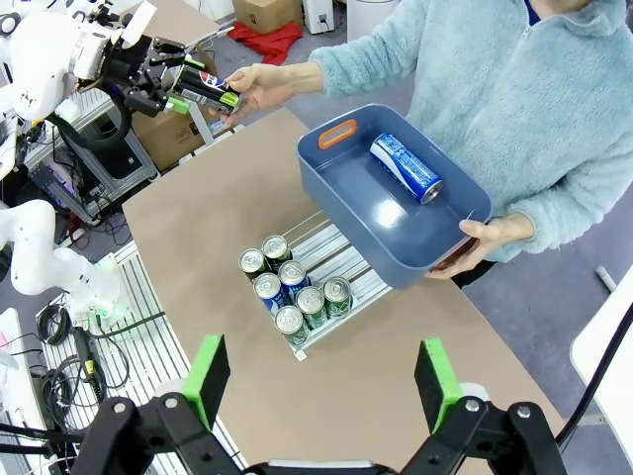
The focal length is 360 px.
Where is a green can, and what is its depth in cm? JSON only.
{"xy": [291, 324], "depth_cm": 62.4}
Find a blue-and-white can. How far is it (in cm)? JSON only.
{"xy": [416, 177], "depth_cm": 55.5}
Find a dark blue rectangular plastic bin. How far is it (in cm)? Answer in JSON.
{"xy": [403, 237], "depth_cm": 56.2}
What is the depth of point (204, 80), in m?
0.511
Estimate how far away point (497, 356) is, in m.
0.683
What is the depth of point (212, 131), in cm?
218.0
